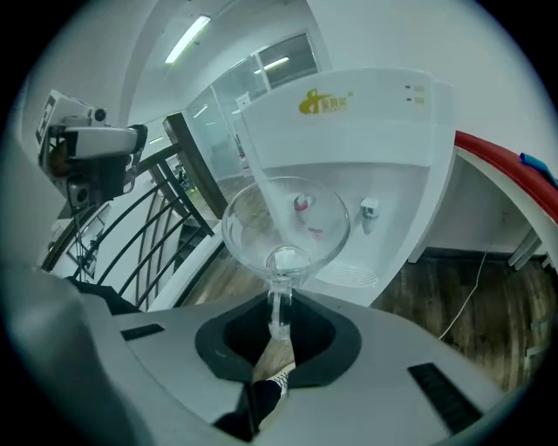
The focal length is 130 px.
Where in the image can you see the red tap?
(302, 205)

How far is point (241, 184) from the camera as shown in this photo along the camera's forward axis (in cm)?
263.8

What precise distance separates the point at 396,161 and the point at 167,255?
261.4cm

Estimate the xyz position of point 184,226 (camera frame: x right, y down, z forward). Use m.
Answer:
(-1.663, 0.044, 1.992)

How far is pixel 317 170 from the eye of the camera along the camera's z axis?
188 mm

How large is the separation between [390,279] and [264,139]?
37.6 centimetres

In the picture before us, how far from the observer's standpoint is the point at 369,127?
3.93 inches

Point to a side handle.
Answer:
(279, 306)

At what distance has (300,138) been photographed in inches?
5.70

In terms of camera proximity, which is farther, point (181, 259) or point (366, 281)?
point (181, 259)

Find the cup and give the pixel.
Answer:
[287,229]

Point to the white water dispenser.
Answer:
(366, 131)

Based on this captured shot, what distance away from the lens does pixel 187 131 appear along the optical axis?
854 millimetres

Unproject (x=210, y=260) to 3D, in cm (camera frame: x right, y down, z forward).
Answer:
(-63.2, 34.0, 109.0)

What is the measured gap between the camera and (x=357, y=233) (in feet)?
0.770

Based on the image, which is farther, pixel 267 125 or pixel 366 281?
pixel 366 281

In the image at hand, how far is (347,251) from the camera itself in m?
0.286

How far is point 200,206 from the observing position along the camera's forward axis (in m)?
2.107

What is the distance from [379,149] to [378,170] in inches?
1.26

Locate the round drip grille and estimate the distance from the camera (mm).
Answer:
(353, 276), 307 mm

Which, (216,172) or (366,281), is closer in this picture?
(366,281)

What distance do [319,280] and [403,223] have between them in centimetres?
25.1
